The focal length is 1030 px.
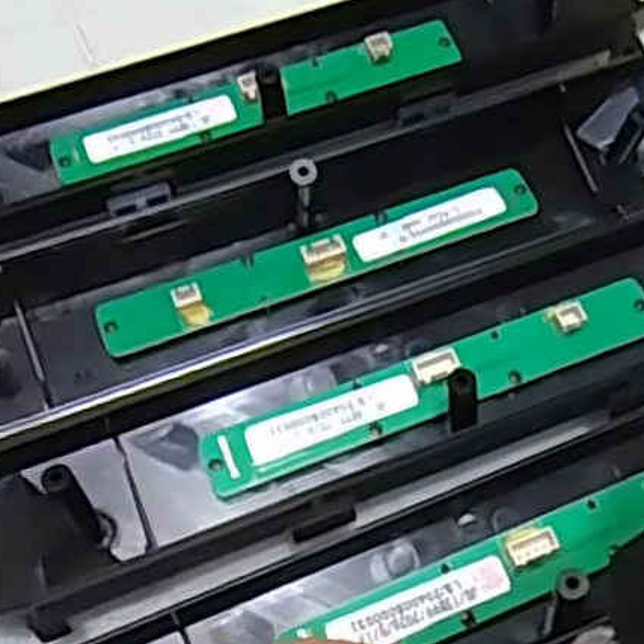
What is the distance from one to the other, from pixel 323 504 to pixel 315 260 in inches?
3.26

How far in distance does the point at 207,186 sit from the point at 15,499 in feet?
0.352

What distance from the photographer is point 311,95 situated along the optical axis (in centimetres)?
35.1

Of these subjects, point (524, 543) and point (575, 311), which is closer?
point (524, 543)

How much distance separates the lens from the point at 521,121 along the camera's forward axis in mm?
329

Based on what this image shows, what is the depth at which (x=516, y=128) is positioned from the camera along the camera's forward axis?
32.9cm

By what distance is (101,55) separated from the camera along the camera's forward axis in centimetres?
37.9

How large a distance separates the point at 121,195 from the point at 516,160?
12.3 cm

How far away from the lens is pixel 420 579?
0.264 m

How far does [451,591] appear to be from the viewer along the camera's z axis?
10.28 inches

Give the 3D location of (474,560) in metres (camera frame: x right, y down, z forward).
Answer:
(0.040, 0.063, 0.264)

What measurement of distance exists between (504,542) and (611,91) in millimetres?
160

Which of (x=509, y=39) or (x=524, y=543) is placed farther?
(x=509, y=39)

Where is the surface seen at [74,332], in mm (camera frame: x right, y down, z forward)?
(-73, 4, 313)

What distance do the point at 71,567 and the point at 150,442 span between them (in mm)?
41

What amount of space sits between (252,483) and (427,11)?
0.187 metres

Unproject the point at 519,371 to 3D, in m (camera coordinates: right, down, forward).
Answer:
(0.058, 0.015, 0.295)

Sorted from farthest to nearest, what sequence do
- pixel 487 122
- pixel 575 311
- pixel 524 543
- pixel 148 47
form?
pixel 148 47
pixel 487 122
pixel 575 311
pixel 524 543

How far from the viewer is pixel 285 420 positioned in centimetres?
29.0

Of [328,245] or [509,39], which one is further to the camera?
[509,39]

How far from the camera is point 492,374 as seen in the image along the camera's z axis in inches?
11.63

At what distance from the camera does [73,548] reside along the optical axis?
278mm

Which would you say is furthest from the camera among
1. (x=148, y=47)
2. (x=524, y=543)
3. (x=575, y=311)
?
(x=148, y=47)
